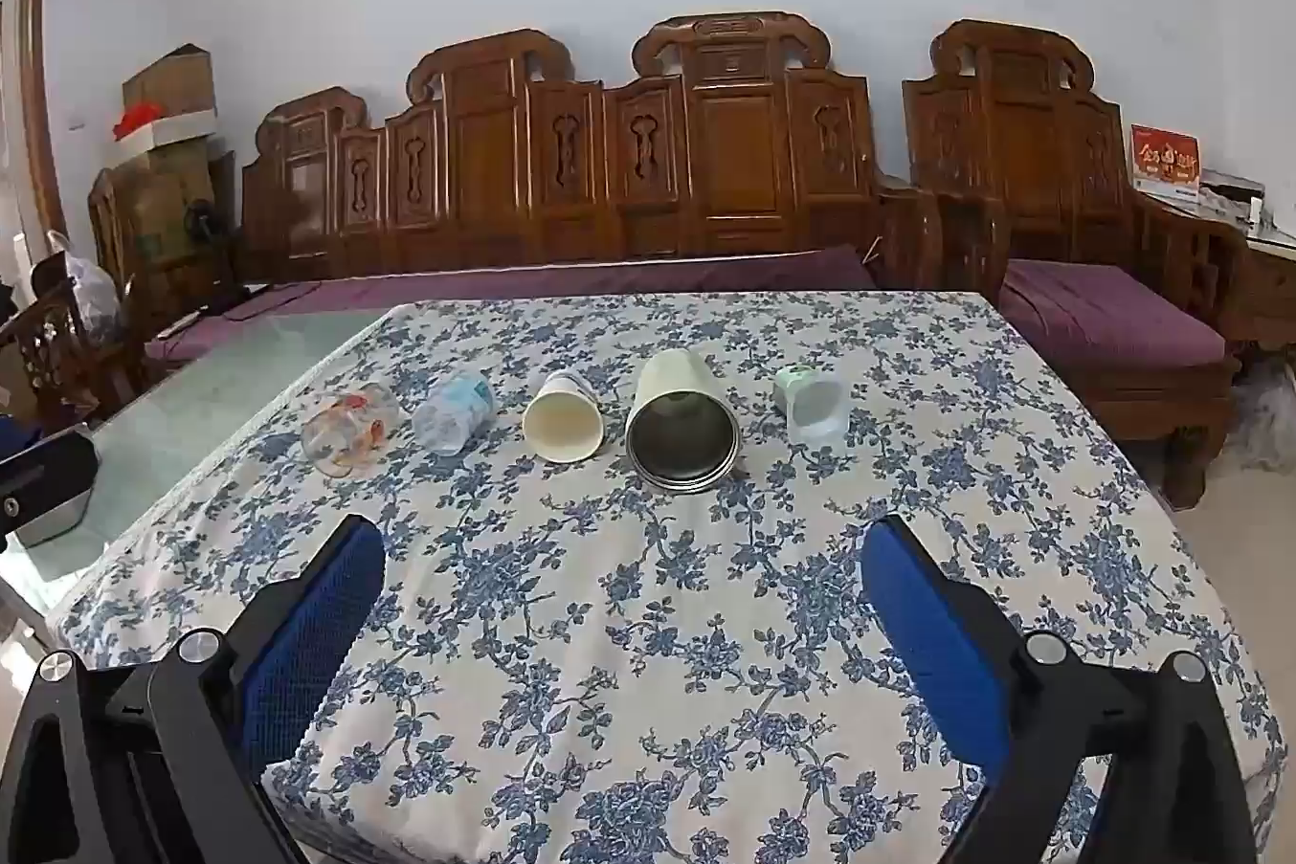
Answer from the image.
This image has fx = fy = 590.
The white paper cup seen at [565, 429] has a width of 7.2 cm.
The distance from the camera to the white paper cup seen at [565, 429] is 52.5 cm.
